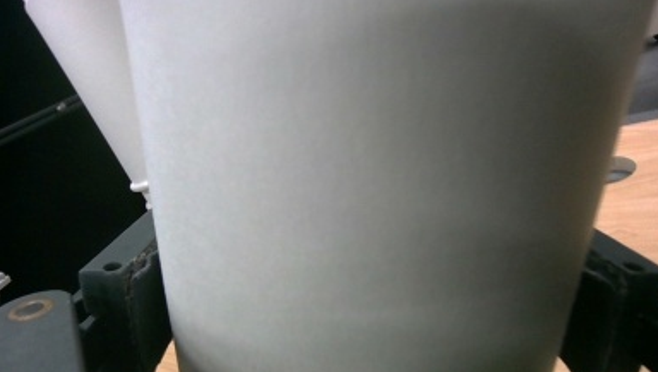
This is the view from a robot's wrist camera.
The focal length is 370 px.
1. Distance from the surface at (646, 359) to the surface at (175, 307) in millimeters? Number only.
82
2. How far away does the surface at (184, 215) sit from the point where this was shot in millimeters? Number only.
55
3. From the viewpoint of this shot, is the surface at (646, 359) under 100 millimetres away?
Yep
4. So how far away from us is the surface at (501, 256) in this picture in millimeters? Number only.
51
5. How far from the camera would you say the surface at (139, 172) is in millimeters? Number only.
204
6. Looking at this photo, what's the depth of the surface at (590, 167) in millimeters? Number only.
52
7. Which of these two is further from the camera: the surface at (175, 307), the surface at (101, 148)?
surface at (101, 148)
